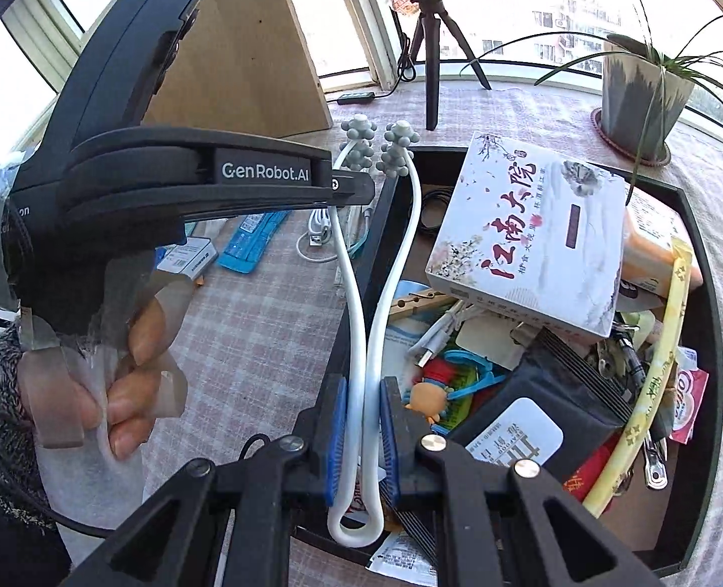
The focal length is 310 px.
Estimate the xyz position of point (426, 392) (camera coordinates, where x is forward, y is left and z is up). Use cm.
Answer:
(19.5, -4.3, -6.6)

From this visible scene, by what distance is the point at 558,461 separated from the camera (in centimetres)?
12.7

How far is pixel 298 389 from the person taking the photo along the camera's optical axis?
10.10 inches

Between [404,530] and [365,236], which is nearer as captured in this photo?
[404,530]

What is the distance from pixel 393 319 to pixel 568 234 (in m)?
0.132

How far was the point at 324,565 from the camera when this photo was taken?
17.8 centimetres

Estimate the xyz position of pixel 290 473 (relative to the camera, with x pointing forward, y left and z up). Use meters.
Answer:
(0.069, 0.019, -0.047)

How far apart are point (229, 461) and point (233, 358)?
0.344ft

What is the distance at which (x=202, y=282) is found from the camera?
352 millimetres

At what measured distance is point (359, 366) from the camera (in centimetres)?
11.7

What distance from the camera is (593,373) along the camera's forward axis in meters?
0.137

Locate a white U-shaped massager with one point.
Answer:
[401, 263]

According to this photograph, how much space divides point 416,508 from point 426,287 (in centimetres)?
17.8

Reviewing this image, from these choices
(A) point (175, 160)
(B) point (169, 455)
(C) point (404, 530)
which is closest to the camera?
(A) point (175, 160)

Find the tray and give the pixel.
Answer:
(707, 321)

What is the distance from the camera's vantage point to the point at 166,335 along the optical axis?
0.325 ft

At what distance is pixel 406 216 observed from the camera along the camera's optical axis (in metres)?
0.289

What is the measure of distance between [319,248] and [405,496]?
0.280 m

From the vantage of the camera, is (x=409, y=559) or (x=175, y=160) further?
(x=409, y=559)
